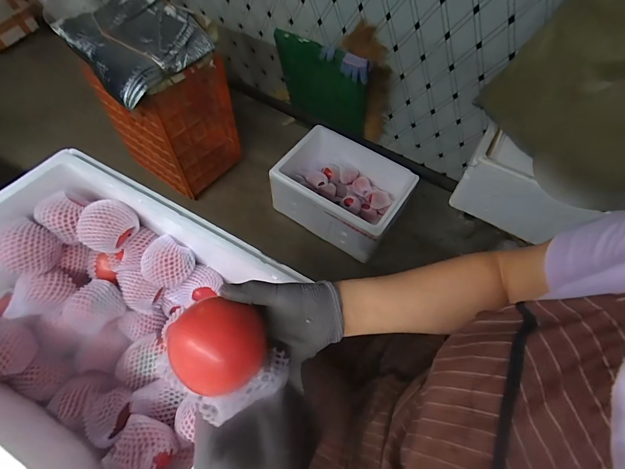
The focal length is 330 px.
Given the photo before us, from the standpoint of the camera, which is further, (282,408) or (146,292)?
(146,292)

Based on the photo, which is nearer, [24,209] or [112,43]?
[24,209]

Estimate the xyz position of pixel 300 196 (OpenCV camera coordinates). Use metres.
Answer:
(-0.048, -0.149, 1.298)

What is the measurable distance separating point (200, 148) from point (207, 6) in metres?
0.928

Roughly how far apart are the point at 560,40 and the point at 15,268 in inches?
45.35

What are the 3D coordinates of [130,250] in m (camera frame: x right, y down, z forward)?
(-0.307, 0.028, 0.551)

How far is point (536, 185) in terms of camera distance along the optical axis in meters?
1.001

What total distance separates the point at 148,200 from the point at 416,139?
4.331 feet

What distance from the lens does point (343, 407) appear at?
0.510m

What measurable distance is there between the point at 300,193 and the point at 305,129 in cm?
68.2

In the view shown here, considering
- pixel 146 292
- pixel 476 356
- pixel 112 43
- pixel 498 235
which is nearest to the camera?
pixel 476 356

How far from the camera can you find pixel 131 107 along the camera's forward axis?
1.035 m

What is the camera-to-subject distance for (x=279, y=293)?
0.309 meters

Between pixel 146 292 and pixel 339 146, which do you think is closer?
pixel 146 292

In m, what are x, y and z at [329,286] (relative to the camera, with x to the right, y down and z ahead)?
(0.017, 0.053, 0.330)

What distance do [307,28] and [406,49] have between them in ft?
1.706

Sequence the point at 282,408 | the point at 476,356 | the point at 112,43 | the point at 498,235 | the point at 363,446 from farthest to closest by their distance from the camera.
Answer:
the point at 498,235, the point at 112,43, the point at 363,446, the point at 282,408, the point at 476,356

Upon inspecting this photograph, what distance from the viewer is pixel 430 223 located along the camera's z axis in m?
1.486

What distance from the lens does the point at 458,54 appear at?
3.773 ft

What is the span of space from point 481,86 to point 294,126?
0.945 m

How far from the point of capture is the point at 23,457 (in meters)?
0.339

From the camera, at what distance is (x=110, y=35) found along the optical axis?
44.72 inches

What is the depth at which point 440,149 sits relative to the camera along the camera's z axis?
4.918 feet
